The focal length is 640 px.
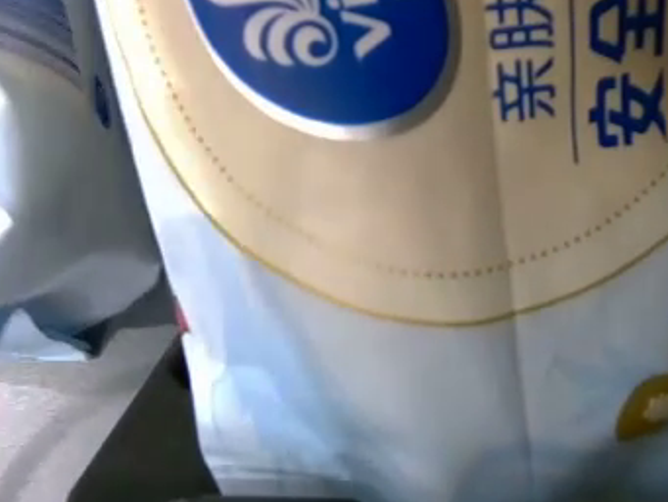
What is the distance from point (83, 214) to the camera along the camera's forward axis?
0.113 metres

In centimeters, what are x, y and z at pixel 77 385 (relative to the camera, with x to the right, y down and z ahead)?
(-6.5, 3.4, 17.8)

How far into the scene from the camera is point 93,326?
179 mm

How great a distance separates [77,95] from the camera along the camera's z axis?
11.4cm

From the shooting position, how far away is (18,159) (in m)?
0.092

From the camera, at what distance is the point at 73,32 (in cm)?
11.8

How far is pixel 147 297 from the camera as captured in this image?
0.595 ft

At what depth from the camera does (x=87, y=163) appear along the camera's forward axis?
4.52 inches

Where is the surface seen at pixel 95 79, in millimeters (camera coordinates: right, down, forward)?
(-44, -32, 125)

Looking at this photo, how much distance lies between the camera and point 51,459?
0.176 metres

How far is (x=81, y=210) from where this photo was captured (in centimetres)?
11.2
